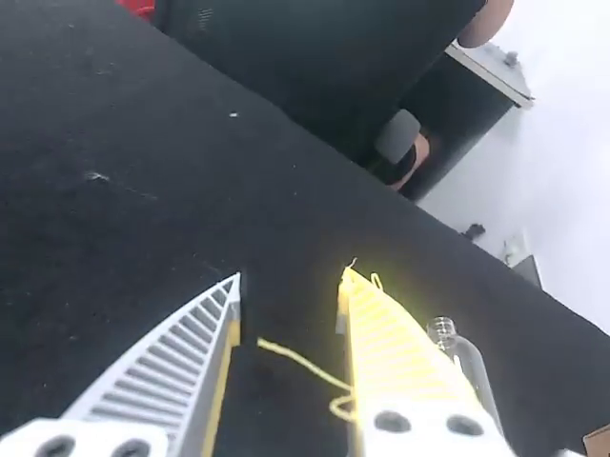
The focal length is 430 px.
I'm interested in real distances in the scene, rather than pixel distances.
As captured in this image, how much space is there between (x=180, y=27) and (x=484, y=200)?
142.7 centimetres

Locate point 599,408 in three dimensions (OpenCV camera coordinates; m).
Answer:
(0.259, 0.156, 0.364)

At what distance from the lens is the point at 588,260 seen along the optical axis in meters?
1.221

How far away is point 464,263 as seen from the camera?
1.360 ft

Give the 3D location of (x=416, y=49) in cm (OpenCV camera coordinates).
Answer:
(16.4, -23.3, 57.8)

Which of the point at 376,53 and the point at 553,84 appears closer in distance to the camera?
the point at 376,53

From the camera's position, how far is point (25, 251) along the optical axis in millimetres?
216

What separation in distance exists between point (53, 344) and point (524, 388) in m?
0.324

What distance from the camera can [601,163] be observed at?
1366 millimetres

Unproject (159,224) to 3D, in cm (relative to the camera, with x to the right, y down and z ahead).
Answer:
(-8.3, 0.0, 26.8)

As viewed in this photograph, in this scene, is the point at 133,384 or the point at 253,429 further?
the point at 253,429

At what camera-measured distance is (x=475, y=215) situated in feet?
5.784

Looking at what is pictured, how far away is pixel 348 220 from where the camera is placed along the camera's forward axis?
36.7cm

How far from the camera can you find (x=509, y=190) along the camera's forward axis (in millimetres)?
1649

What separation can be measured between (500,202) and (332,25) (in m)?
1.358

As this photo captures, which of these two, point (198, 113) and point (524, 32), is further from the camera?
point (524, 32)

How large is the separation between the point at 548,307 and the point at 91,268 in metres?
0.423

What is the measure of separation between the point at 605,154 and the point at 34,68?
1581mm

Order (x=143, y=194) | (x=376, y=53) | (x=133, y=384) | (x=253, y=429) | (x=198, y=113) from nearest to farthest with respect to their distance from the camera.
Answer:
(x=133, y=384) → (x=253, y=429) → (x=143, y=194) → (x=198, y=113) → (x=376, y=53)

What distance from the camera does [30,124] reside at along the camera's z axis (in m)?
0.271

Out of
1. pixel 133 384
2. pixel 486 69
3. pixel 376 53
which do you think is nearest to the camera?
pixel 133 384

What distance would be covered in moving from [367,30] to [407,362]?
0.545m

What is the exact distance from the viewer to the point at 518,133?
5.278ft
